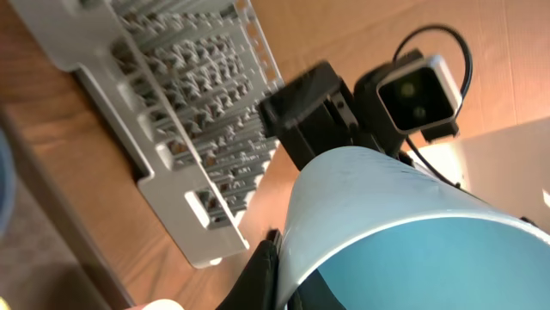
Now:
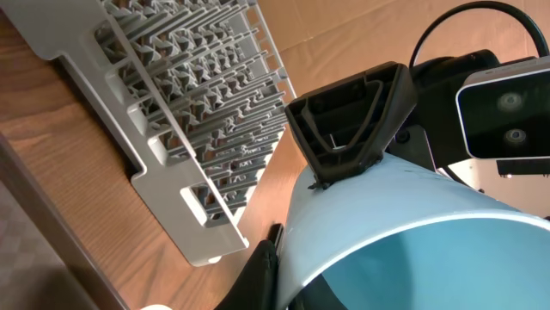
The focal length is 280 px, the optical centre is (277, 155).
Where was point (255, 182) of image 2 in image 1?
[254, 187]
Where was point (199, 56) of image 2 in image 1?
[202, 67]
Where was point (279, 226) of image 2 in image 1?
[276, 231]
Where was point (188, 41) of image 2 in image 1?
[191, 53]
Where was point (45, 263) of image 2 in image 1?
[59, 261]
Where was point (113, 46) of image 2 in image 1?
[124, 58]
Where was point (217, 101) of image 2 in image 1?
[218, 110]
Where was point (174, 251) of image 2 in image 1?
[176, 253]
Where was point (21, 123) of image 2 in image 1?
[40, 129]
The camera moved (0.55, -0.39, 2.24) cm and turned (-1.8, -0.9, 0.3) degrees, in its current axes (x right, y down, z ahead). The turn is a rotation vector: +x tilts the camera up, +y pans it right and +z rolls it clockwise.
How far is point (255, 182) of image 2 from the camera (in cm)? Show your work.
Same point in image 1: (254, 187)
Lens distortion: small
Corrected for the turn = (254, 187) rotated by (1.8, 0.9, -0.3) degrees = (259, 178)
Shift in x = 259 − 255 = 4 px, too small to triangulate
Depth by eye ≈ 49.0 cm
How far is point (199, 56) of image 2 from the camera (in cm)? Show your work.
Same point in image 1: (202, 67)
Lens distortion: small
Corrected for the turn = (202, 67) rotated by (1.8, 0.9, -0.3) degrees = (205, 58)
Shift in x = 205 − 199 = 6 px, too small to triangulate
Depth by eye ≈ 49.9 cm
